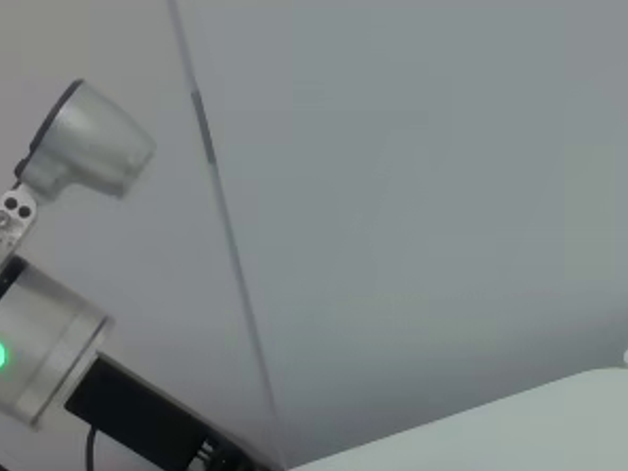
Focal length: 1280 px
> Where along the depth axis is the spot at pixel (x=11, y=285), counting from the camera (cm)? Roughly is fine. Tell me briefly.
Roughly 48 centimeters.
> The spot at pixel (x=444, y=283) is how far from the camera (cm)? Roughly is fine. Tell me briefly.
Around 81 centimeters.
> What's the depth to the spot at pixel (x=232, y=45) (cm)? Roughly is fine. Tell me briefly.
The depth is 75 centimeters.
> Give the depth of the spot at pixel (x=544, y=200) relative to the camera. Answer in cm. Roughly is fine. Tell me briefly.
Approximately 82 centimeters.
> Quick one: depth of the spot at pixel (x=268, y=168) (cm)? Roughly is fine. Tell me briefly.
77 centimeters or so.
